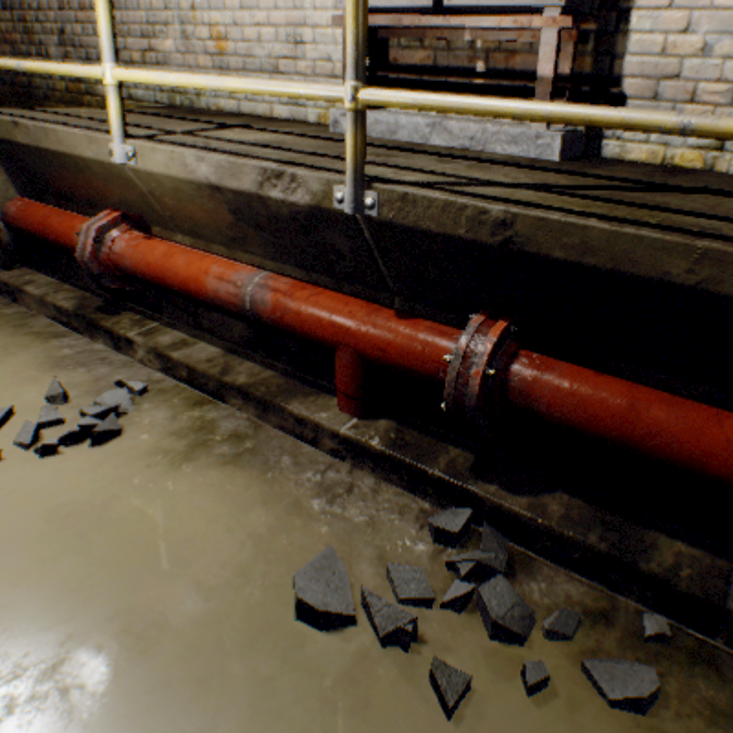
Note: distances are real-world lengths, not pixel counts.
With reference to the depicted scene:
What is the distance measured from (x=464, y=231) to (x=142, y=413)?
1536 mm

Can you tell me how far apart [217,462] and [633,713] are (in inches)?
57.0

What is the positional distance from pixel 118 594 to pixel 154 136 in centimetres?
184

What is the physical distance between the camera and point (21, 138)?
2981 millimetres

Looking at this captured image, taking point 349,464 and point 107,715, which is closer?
point 107,715

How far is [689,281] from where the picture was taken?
1277 mm

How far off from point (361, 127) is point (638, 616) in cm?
156

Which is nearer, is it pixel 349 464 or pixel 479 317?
pixel 479 317

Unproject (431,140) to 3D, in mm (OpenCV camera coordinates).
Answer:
(325, -1126, 2747)

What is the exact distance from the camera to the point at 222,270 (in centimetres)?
243

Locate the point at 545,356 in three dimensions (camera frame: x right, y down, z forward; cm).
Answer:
(54, -4, 171)

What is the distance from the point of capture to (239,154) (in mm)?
2184

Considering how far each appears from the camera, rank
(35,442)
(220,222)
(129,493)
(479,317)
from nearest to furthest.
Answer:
(479,317), (129,493), (35,442), (220,222)

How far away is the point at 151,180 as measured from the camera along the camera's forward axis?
2497 millimetres

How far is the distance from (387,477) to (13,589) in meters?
1.05

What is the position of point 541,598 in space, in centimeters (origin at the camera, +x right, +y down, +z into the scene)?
(48, 61, 165)

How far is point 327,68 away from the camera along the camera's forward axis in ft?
11.0

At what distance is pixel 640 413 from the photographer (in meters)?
1.51

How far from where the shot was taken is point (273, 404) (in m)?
2.33

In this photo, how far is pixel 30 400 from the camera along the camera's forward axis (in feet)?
8.42

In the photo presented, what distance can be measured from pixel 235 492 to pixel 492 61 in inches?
89.6

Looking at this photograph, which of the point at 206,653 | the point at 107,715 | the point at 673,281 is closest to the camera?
the point at 673,281

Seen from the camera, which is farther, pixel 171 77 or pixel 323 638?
pixel 171 77
